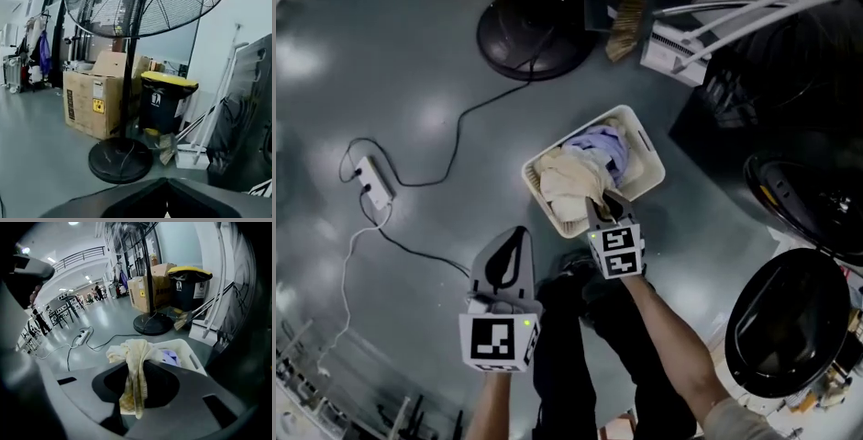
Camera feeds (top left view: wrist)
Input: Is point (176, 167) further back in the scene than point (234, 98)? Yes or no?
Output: yes
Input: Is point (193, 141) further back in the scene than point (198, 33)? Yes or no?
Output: no
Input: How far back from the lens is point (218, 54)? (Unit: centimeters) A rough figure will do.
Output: 87 cm
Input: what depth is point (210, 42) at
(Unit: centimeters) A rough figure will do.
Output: 88 cm
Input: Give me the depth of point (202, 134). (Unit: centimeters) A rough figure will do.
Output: 91 cm
